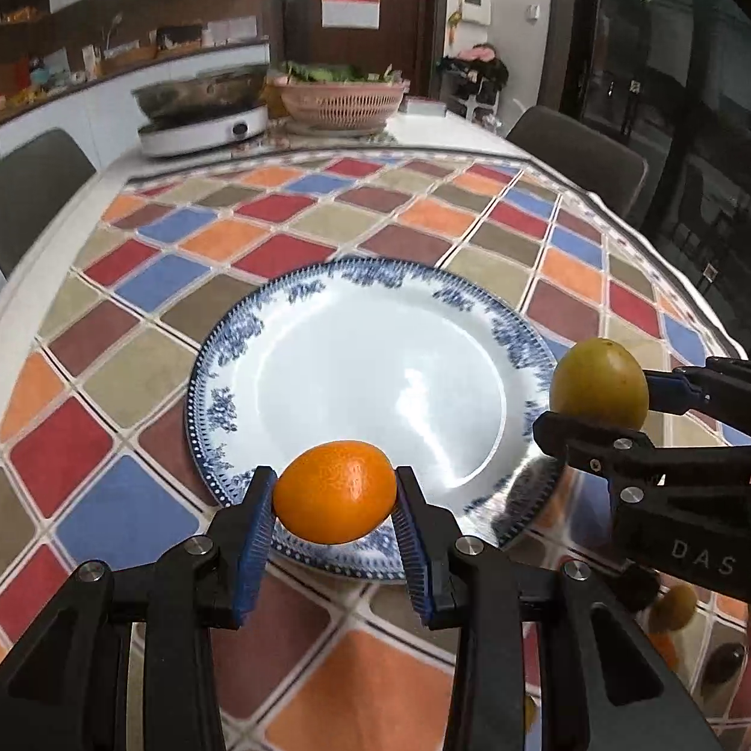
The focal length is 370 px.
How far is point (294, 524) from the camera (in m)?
0.101
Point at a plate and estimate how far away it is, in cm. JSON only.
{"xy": [402, 358], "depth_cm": 22.2}
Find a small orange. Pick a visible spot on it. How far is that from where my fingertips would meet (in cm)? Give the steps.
Where the fingertips would meet: pixel (332, 479), depth ~ 13.1 cm
Small orange: pixel (335, 494), depth ~ 9.9 cm
Forward = object depth - fingertip depth = 9.9 - 13.1 = -3.2 cm
Right of the fingertips ~ 0.1 cm
Down from the fingertips ~ -0.4 cm
Distance = sqrt(forward**2 + right**2 + down**2) = sqrt((-3.2)**2 + 0.1**2 + (-0.4)**2) = 3.2 cm
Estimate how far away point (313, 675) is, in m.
0.120
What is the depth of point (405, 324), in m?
0.238
